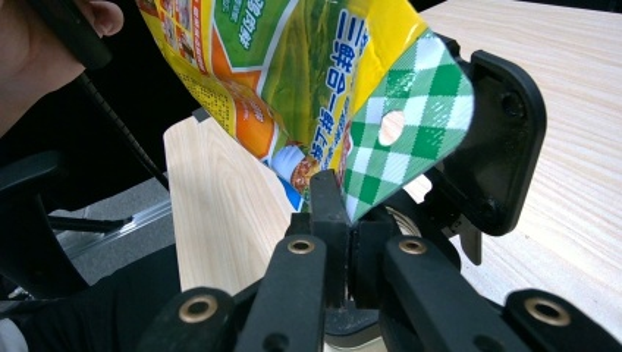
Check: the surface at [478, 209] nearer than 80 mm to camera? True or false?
False
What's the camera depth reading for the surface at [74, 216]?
Looking through the camera, the surface at [74, 216] is about 1416 mm away.
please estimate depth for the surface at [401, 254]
Measured from the camera, the surface at [401, 254] is 71 mm away.
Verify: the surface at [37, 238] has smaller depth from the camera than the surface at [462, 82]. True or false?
False
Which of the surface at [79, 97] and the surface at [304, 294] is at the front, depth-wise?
Measured from the camera, the closer of the surface at [79, 97] and the surface at [304, 294] is the surface at [304, 294].
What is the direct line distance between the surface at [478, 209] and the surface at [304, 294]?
Straight-line distance, the surface at [478, 209] to the surface at [304, 294]: 100 mm.
